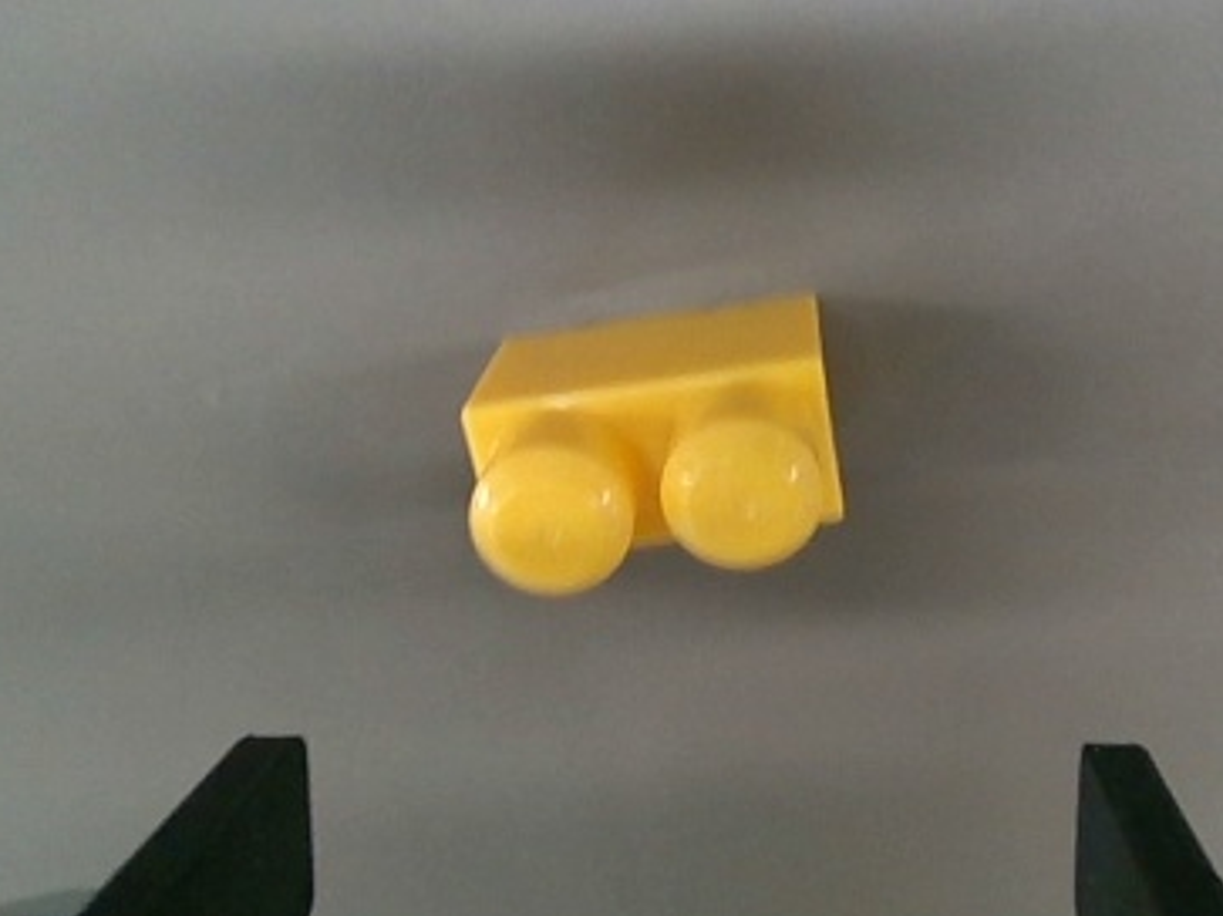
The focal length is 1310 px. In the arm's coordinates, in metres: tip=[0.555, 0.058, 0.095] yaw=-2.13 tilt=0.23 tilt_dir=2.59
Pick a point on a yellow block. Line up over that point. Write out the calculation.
Yellow block: pixel (648, 432)
Spot straight below the gripper: (719, 540)
Offset right in the image ≈ -0.013 m
Offset up in the image ≈ 0.013 m
Image right, in the arm's axes = (cos(yaw), sin(yaw)) = (cos(-2.13), sin(-2.13)) = (-0.531, -0.848)
Image up, in the arm's axes = (-sin(yaw), cos(yaw)) = (0.848, -0.531)
Move = offset right × image right + offset up × image up = -0.013 × (-0.531, -0.848) + 0.013 × (0.848, -0.531) = (0.018, 0.004) m
Target = tip + move = (0.555, 0.058) + (0.018, 0.004) = (0.573, 0.062) m
Length of the move = √(0.018² + 0.004²) = 0.018 m
Lined up before the move (within 0.02 m)? 0.018 < 0.02, so yes
